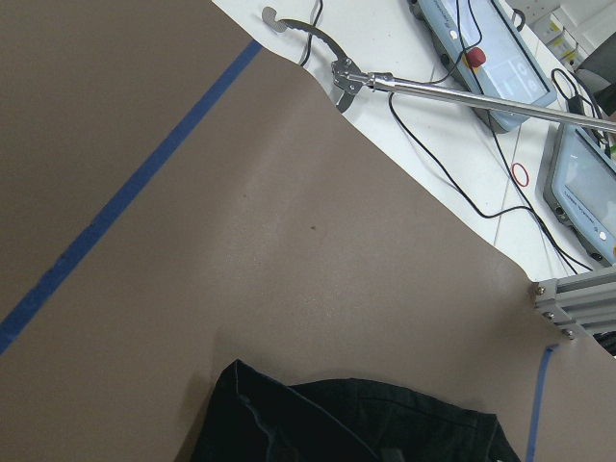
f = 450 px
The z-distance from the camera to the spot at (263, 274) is 32 cm.
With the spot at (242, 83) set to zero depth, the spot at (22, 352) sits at -13 cm.
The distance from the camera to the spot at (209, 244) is 30 cm.
